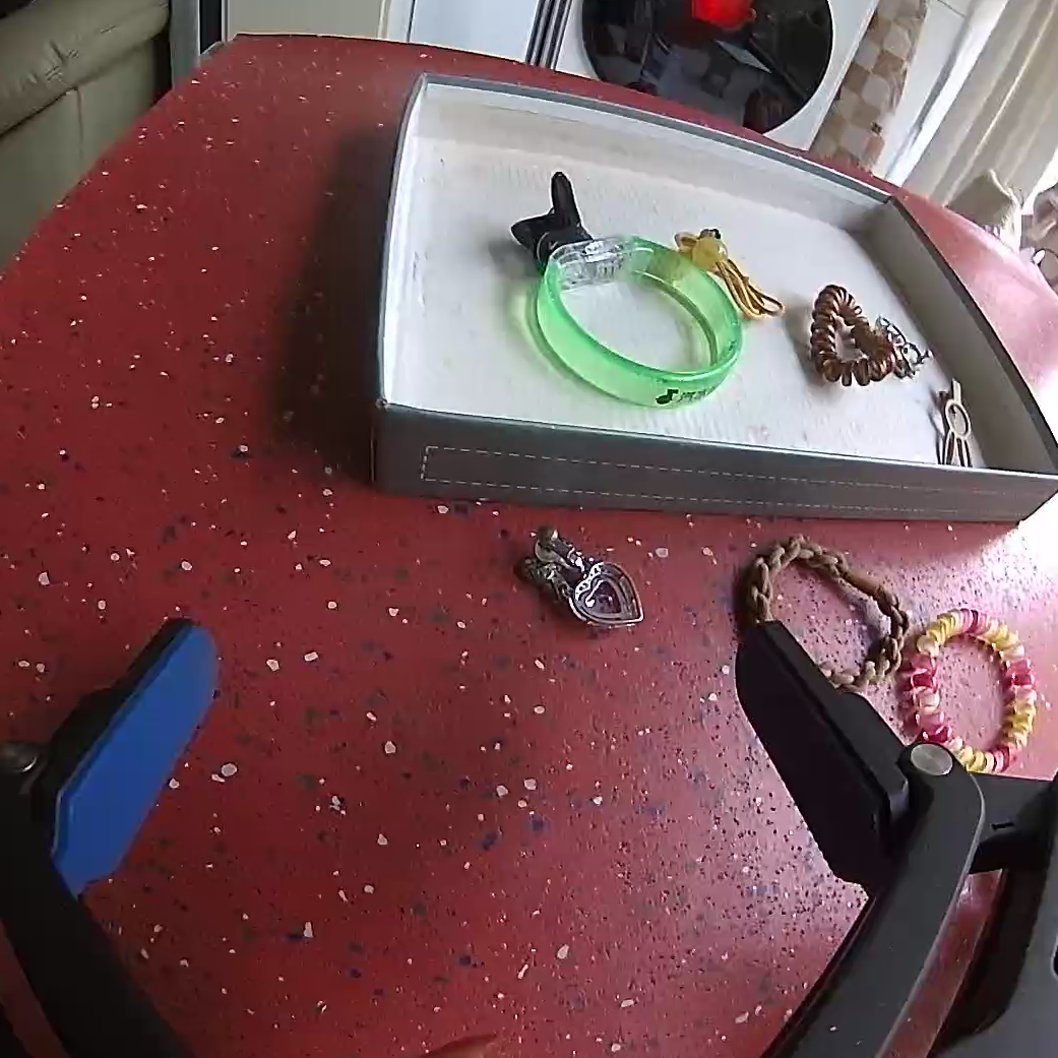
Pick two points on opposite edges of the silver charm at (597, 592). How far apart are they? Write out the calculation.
Physical size ≈ 3.4 cm
Opposite edges: (532, 554), (641, 617)
Apparent size = √((641 - 532)² + (617 - 554)²) = 126 px
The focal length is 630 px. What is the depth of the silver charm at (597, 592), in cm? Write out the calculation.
Depth = focal length · physical size / apparent size = 630 · 3.4 / 126 = 17.0 cm
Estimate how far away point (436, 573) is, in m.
0.158
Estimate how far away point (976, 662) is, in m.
0.163
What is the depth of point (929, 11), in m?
0.855
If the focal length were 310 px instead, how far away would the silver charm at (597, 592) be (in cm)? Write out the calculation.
Depth = focal length · physical size / apparent size = 310 · 3.4 / 126 = 8.4 cm
